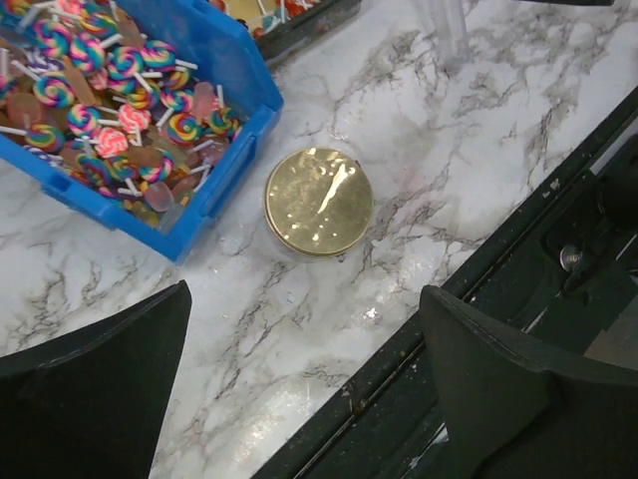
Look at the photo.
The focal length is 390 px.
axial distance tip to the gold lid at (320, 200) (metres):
0.13
